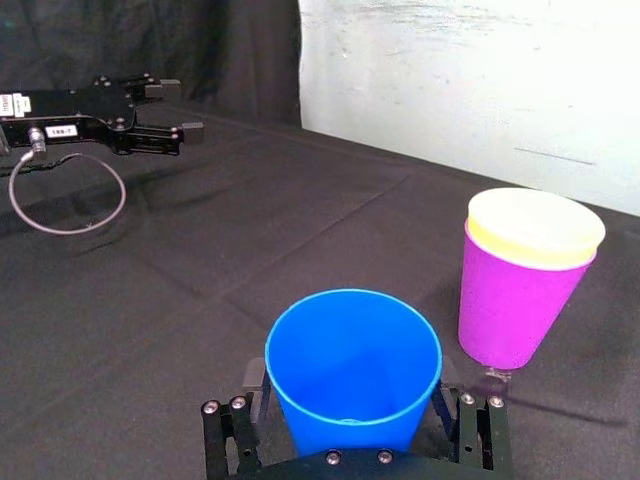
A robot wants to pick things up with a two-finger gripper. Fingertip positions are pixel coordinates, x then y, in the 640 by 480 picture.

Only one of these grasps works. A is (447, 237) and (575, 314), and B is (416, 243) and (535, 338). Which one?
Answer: A

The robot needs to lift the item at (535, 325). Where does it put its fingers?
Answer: [[442, 242], [608, 287]]

